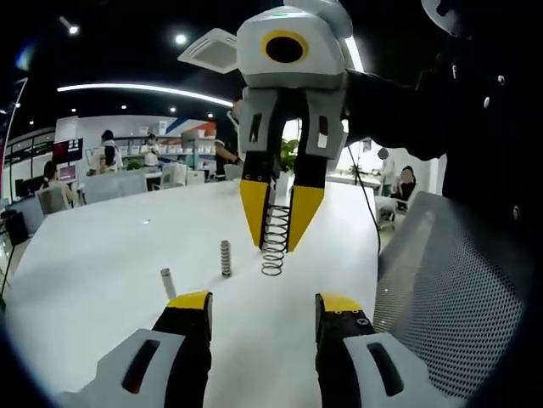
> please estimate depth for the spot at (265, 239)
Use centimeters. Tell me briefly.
Roughly 12.7 centimetres from the viewpoint.
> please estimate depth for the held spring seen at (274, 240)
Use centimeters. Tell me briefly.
Roughly 12.7 centimetres from the viewpoint.
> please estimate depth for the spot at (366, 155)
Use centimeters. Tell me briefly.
Roughly 338.6 centimetres from the viewpoint.
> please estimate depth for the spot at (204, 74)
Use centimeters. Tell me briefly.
Roughly 267.8 centimetres from the viewpoint.
